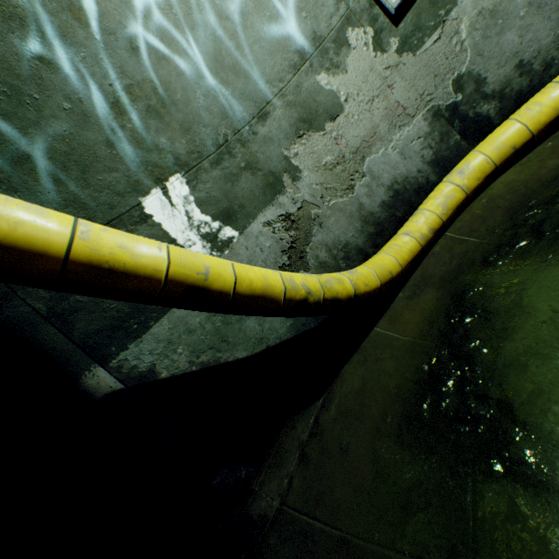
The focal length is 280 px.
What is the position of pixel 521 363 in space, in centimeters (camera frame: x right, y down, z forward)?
(181, 63, 209)

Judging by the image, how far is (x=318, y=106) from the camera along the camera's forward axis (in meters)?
3.75

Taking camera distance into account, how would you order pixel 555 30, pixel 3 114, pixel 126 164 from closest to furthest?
pixel 3 114 < pixel 126 164 < pixel 555 30

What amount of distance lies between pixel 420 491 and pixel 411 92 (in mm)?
4368

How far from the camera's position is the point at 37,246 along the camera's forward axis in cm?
130

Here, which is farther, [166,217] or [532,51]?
[532,51]

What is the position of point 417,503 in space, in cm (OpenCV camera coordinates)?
(89, 145, 181)

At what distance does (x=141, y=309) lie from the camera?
8.33 feet

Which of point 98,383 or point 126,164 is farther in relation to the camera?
point 126,164

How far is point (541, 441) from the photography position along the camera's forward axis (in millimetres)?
1659

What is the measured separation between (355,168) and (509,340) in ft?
8.96

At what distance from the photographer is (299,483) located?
7.70 ft

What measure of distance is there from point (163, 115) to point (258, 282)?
2.28 meters

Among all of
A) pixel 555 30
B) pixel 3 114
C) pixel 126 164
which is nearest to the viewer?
pixel 3 114

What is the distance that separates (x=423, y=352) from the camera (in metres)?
2.73

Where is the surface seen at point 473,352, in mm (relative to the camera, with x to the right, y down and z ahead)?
(1617, 607, 2326)

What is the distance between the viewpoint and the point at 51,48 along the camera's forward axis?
226cm

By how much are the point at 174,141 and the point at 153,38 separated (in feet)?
3.05

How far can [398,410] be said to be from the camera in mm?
2430

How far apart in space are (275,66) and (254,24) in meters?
0.46

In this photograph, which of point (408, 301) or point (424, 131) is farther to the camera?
point (424, 131)

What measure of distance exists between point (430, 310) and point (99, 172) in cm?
365

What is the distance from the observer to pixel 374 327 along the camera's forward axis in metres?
3.33
